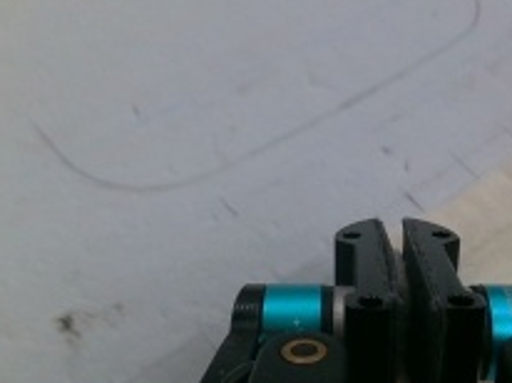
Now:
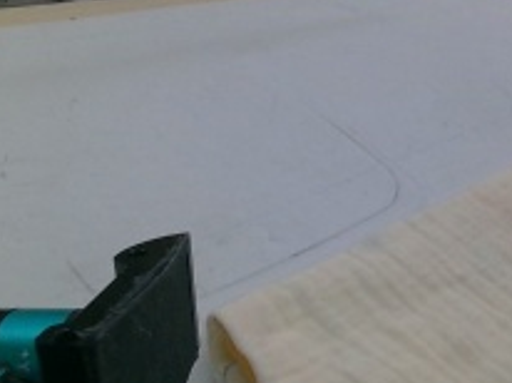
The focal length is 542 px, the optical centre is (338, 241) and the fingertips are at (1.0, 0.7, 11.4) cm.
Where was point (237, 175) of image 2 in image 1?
out of view
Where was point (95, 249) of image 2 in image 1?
[70, 108]
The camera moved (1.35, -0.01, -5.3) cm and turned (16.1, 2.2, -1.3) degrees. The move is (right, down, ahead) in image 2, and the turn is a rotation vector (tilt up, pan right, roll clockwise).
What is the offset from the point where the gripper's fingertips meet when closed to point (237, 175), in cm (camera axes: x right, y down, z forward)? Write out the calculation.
Match in image 1: out of view, so can't triangulate
Depth ~ 23.7 cm
Right of the camera = (x - centre x) * depth / focal length = (237 - 338) * 23.7 / 542 = -4.4 cm
Down from the camera = (y - centre y) * depth / focal length = (175 - 241) * 23.7 / 542 = -2.9 cm
From the fingertips = (right, down, depth) - fingertips = (-4.4, -2.9, 23.7) - (1.0, 0.7, 11.4) = (-5.4, -3.6, 12.3) cm
Between the fingers? no
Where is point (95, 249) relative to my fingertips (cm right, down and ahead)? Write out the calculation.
Match in image 1: (70, 108)
Lens distortion: small
Corrected for the turn = (70, 108) rotated by (-16.1, -2.2, 1.3) degrees = (53, 256)
Shift in x = 53 - 95 = -42 px
Pixels from centre = 53 - 338 = -285 px
Depth = (focal length * move right - pixels from centre * move ahead) / shift = (542 * 1.35 - (-285) * (-5.3)) / (-42) = (731.7 - 1510.5) / (-42) = -778.8 / (-42) = 18.5 cm
Right of the camera = (x - centre x) * depth / focal length = (95 - 338) * 18.5 / 542 = -8.3 cm
Down from the camera = (y - centre y) * depth / focal length = (249 - 241) * 18.5 / 542 = 0.3 cm
From the fingertips = (right, down, depth) - fingertips = (-8.3, 0.3, 18.5) - (1.0, 0.7, 11.4) = (-9.3, -0.4, 7.1) cm
Between the fingers? no
